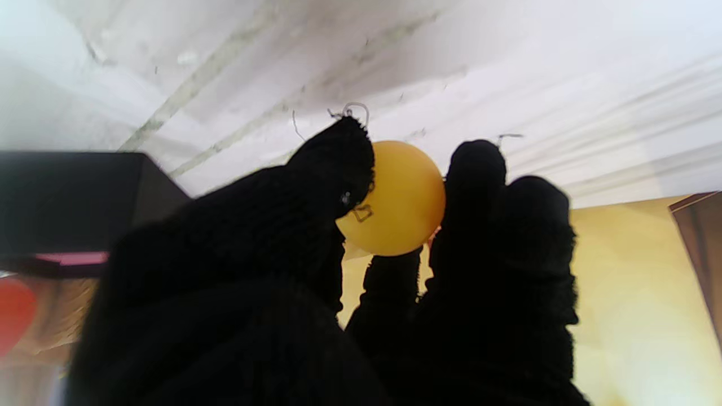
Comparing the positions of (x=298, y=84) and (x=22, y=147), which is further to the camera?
(x=22, y=147)

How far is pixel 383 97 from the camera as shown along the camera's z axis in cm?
19.4

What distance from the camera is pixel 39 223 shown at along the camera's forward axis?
0.205m

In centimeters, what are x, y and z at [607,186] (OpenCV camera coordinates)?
(32.2, -2.5, 39.6)

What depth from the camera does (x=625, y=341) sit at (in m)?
0.462

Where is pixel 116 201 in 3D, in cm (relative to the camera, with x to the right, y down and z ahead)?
(-17.3, -0.4, 21.7)

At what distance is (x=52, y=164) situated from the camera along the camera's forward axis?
218 mm

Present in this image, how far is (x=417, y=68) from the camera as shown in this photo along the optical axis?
0.171 meters

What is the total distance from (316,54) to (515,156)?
0.217 metres

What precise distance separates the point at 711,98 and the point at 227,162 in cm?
37.3

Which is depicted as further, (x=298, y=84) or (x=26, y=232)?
(x=26, y=232)

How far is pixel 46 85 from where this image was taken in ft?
0.531

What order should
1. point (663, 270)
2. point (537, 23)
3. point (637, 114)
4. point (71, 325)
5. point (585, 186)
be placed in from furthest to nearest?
point (71, 325)
point (663, 270)
point (585, 186)
point (637, 114)
point (537, 23)

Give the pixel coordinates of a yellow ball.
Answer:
(394, 197)

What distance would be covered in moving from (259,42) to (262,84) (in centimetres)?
3.0

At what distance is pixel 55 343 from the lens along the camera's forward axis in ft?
2.514

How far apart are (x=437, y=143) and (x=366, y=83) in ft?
0.321

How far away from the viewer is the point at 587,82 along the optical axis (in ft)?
0.634
